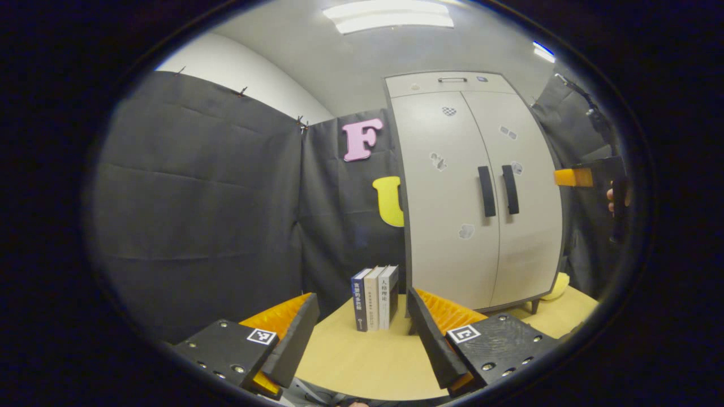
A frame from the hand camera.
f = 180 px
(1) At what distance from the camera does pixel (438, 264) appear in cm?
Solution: 45.6 centimeters
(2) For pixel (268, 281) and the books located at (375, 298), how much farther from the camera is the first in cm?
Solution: 28.7 centimeters
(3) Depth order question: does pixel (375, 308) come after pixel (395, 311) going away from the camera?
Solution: no
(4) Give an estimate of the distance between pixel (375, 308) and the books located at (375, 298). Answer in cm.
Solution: 5.1 centimeters
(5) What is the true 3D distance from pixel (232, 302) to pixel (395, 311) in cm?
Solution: 79.9 centimeters
